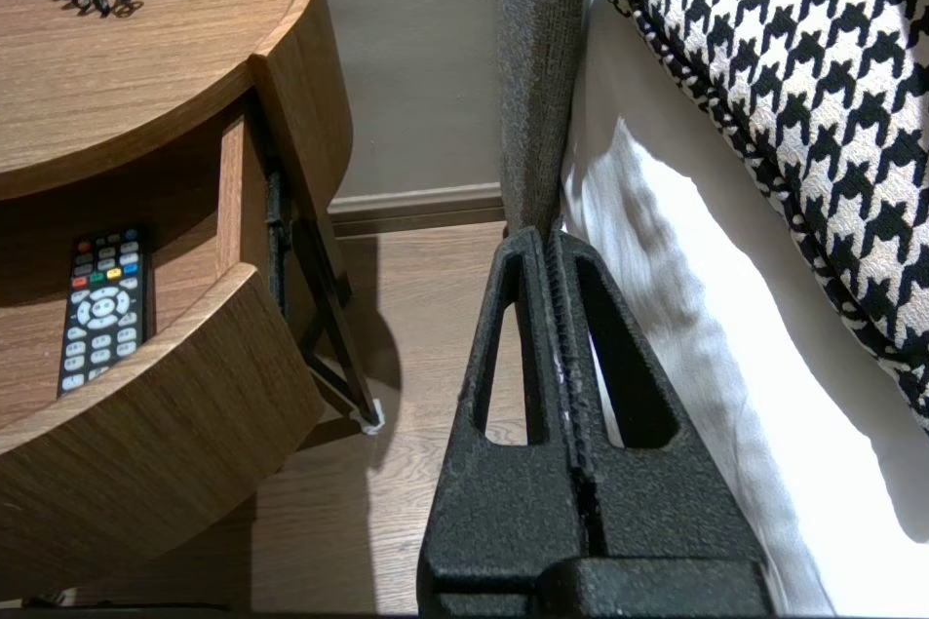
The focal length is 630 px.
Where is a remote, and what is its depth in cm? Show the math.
Pixel: (109, 281)
Opposite edges: (66, 309), (151, 317)
Span in the image = sqrt((151 - 66)^2 + (317 - 309)^2) = 85 px
Actual span ≈ 5.7 cm
Depth = focal length * actual span / span in the image = 630 * 5.7 / 85 = 42.2 cm
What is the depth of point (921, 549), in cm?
23.8
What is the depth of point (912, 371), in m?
0.228
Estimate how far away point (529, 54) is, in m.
0.544
